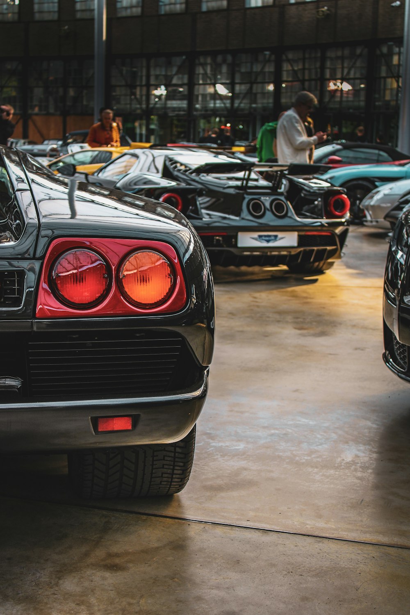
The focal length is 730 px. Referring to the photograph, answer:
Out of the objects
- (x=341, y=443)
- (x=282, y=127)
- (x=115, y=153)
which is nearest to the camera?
(x=341, y=443)

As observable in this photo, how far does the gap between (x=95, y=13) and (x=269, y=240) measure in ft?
61.0

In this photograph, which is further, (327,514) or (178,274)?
(327,514)

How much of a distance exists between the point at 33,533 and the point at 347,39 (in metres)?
25.8

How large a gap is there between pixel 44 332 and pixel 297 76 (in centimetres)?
2671

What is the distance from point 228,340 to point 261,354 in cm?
35

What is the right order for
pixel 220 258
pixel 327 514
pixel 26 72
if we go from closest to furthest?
pixel 327 514 < pixel 220 258 < pixel 26 72

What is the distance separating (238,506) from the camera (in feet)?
7.63

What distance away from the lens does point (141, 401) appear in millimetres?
1831

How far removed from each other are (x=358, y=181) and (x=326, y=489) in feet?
31.3

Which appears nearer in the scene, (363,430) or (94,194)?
(94,194)

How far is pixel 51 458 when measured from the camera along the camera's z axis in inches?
103

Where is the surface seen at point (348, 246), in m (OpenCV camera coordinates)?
(1.78, -0.76, 9.00)

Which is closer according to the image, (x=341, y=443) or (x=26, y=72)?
(x=341, y=443)

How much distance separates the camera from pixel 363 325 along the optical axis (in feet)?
16.1

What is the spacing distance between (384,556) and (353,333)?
107 inches

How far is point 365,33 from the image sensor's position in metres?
24.9

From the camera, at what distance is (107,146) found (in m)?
10.5

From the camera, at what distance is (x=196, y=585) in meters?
1.88

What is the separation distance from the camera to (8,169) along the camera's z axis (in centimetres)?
233

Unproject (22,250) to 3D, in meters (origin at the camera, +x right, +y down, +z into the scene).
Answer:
(-0.44, -0.14, 1.74)

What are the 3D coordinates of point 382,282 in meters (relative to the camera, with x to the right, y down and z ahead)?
(1.62, -0.23, 6.62)

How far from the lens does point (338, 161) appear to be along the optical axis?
12.5 metres
